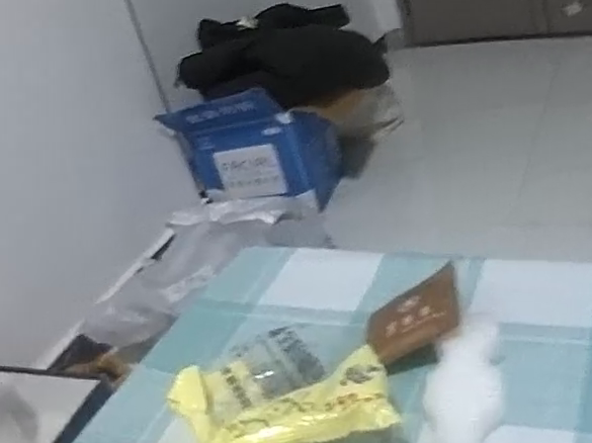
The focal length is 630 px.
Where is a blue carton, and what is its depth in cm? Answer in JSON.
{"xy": [246, 150], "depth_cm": 134.8}
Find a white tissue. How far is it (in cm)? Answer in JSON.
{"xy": [466, 383], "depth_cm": 29.1}
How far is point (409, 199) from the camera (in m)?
1.404
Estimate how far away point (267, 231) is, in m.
1.166
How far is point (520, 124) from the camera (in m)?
1.612
